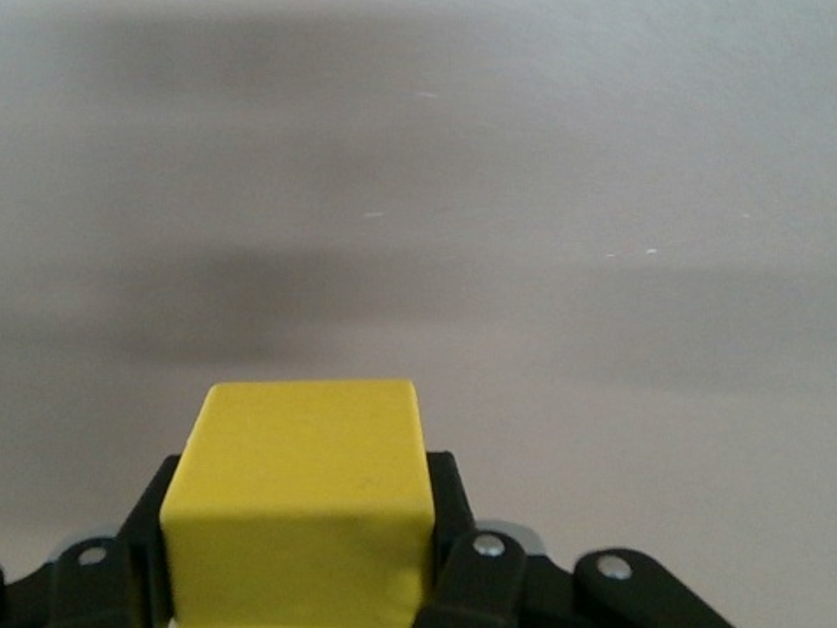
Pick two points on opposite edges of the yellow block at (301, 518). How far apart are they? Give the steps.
Real size ~ 4.8 cm
Edge pixels: (162, 518), (432, 518)
Size in pixels = 432 - 162 = 270 px
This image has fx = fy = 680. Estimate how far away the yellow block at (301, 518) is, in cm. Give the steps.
Depth = focal length * real size / size in pixels = 680 * 4.8 / 270 = 12.1 cm
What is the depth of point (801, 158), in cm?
26.1
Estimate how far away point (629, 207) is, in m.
0.273
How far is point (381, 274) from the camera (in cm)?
29.3
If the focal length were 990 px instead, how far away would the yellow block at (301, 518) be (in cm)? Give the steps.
Depth = focal length * real size / size in pixels = 990 * 4.8 / 270 = 17.6 cm
